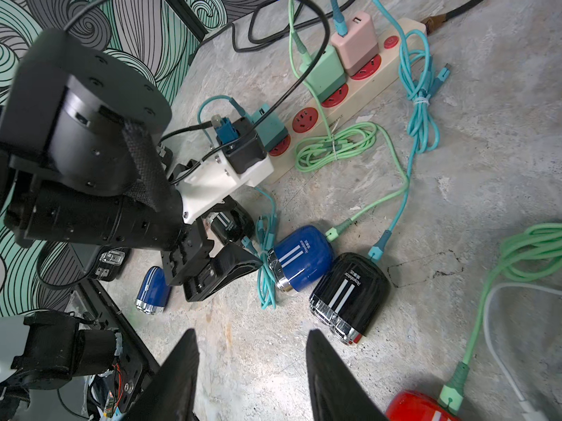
> Estimate the distance from the camera to the power strip near <360, 91>.
[A] 131.5 centimeters
[B] 61.7 centimeters
[C] 280.1 centimeters
[D] 29.0 centimeters
[D]
> Estimate the distance from the camera to the pink charger.
[A] 26.8 centimeters
[B] 14.2 centimeters
[A]
> Is the target, the power strip near <360, 91>, left or right of where the fingers are?
[A] right
[B] left
[A]
> right of the claw: the pink charger?
[A] Yes
[B] No
[A]
